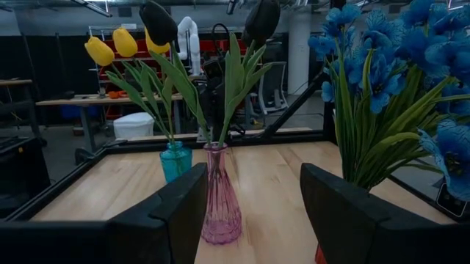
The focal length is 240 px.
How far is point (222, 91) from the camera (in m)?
0.542
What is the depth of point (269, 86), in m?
3.175
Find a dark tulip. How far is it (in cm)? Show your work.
Pixel: (158, 22)
Opposite edges: (146, 28), (170, 16)
Size in pixels = √((170 − 146)² + (28 − 16)²) = 27 px
Real size ≈ 3.0 cm
Distance from the camera = focal length × real size ÷ size in pixels = 240 × 3.0 ÷ 27 = 26.7 cm
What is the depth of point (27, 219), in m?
0.423
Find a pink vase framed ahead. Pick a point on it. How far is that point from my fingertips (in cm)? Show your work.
Where the fingertips would meet: at (258, 175), depth ≈ 11.0 cm
Pink vase framed ahead: at (222, 221), depth ≈ 34.7 cm
Forward = object depth − fingertip depth = 34.7 − 11.0 = 23.7 cm
Right of the fingertips ≈ -3.0 cm
Down from the fingertips ≈ 10.8 cm
Total distance = √(forward² + right² + down²) = √(23.7² + (-3.0)² + 10.8²) = 26.2 cm
